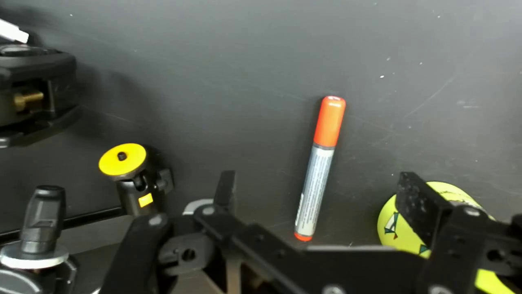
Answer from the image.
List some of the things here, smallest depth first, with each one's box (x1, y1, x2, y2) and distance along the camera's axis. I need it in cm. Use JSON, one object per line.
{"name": "yellow-green round object", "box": [98, 143, 147, 179], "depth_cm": 22.3}
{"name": "orange and white marker", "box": [294, 96, 346, 241], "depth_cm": 22.4}
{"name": "yellow-green round object", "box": [377, 182, 515, 294], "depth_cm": 23.9}
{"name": "yellow and black tripod mount", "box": [99, 143, 174, 216], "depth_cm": 24.0}

